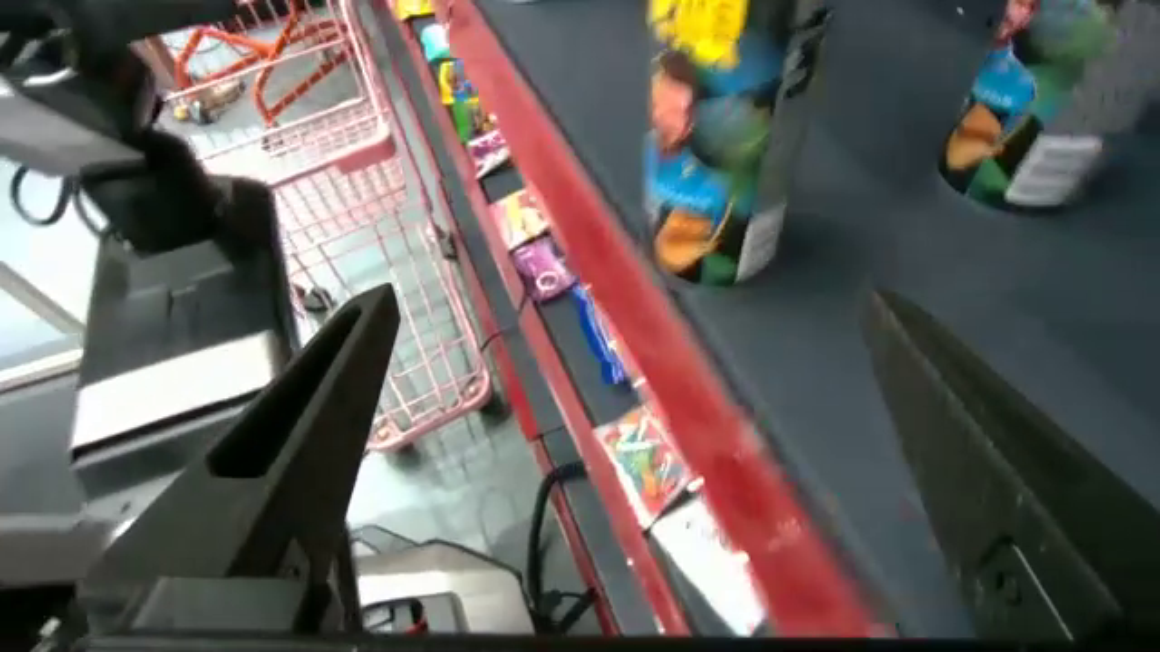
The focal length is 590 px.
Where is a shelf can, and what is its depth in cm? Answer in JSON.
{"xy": [738, 46], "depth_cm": 18.4}
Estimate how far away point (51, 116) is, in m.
0.40
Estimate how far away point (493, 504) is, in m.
1.25
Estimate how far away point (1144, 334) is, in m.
0.25
